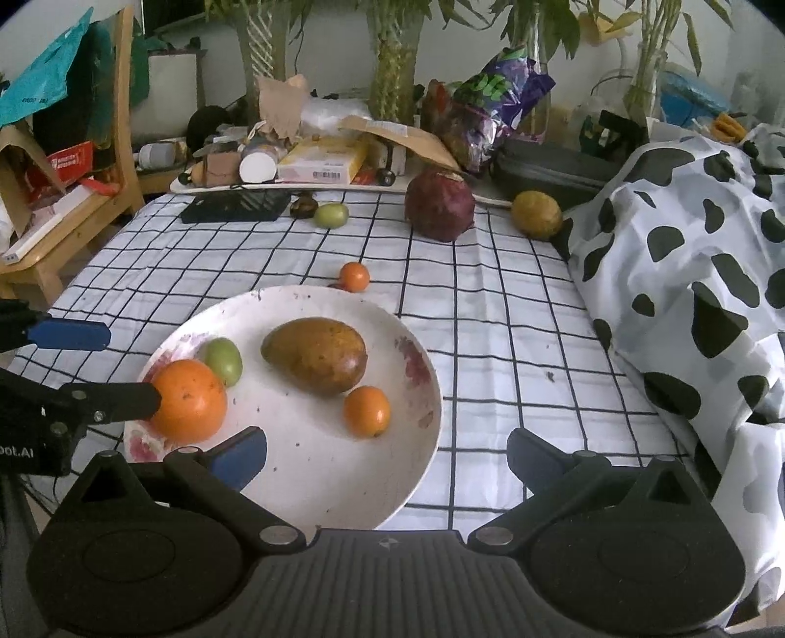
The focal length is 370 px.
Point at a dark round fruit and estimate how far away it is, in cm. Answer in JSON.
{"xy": [303, 205], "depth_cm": 40.9}
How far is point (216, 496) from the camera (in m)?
0.066
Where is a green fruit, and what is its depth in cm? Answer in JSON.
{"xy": [223, 361], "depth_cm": 23.1}
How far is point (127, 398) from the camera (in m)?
0.136
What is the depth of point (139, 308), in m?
0.306
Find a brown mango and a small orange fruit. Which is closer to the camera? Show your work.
Brown mango: pixel (314, 356), depth ≈ 22.1 cm
Small orange fruit: pixel (354, 276), depth ≈ 31.2 cm
Depths: 22.1 < 31.2
Closer to the camera: brown mango
